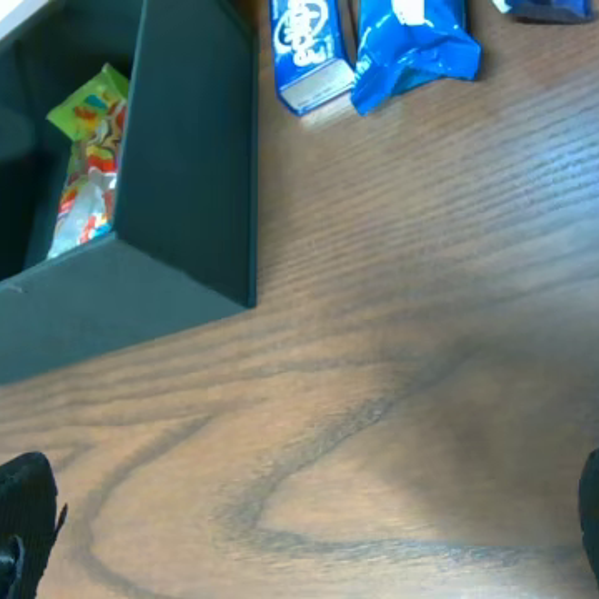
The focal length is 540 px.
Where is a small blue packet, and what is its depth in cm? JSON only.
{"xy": [420, 49], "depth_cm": 21.5}
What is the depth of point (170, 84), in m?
0.240
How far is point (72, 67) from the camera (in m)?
0.332
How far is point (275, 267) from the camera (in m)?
0.248
